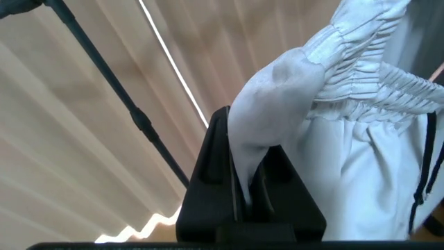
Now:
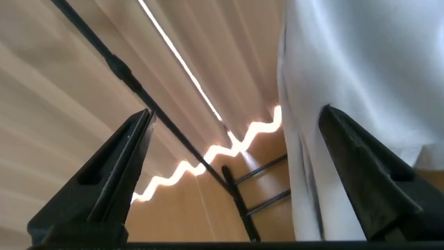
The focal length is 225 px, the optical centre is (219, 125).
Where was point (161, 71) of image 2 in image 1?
[178, 116]
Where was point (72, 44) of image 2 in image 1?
[101, 86]
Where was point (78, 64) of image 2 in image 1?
[103, 103]
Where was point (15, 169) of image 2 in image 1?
[24, 192]
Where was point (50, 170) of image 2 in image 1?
[57, 197]
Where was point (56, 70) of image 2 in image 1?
[83, 107]
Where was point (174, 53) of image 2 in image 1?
[192, 101]
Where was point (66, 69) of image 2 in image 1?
[92, 107]
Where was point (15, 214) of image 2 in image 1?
[12, 237]
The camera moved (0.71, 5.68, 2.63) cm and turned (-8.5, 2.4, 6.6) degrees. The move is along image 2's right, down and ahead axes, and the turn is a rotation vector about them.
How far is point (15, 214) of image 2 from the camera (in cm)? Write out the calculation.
In image 1: (12, 237)
Lens distortion: small
With the camera's turn undone = (12, 237) rotated by (8.5, -2.4, -6.6) degrees = (21, 224)
Shift in y = 224 − 214 = 10 px
Pixels from centre = 224 − 125 = 99 px
Depth = (focal length × move down − pixels from centre × move ahead) ÷ shift = (225 × 5.68 − 99 × 2.63) ÷ 10 = (1278 − 260.37) ÷ 10 = 1017.63 ÷ 10 = 101.8 cm
